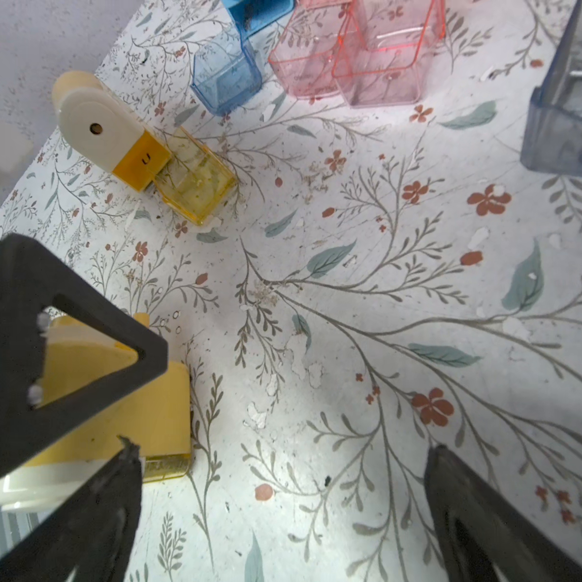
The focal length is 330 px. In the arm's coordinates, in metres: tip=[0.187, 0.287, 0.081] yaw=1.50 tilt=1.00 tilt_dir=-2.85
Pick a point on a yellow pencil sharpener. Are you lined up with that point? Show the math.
Yellow pencil sharpener: pixel (149, 417)
Spot straight below the gripper: (357, 465)
Gap right in the picture: about -0.100 m
Gap up in the picture: about 0.019 m
Picture right, in the arm's axes = (cos(yaw), sin(yaw)) = (cos(1.50), sin(1.50)) = (0.071, 0.997)
Picture up, in the arm's axes = (-sin(yaw), cos(yaw)) = (-0.997, 0.071)
Move = gap right * picture right + gap up * picture up = -0.100 * (0.071, 0.997) + 0.019 * (-0.997, 0.071) = (-0.026, -0.098) m
New position = tip + move = (0.187, 0.287) + (-0.026, -0.098) = (0.161, 0.189) m
Distance to move = sqrt((-0.026)^2 + (-0.098)^2) = 0.101 m
Lined up (within 0.02 m)? 0.101 >= 0.02, so no
